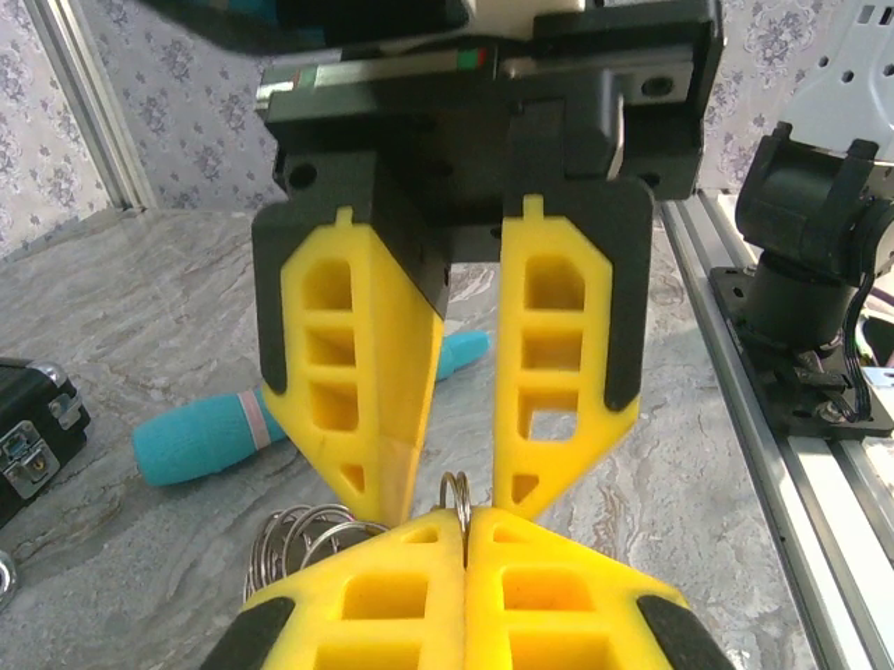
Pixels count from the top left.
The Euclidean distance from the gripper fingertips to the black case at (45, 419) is 33.2 cm.
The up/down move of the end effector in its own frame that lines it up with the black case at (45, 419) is 11.1 cm down.
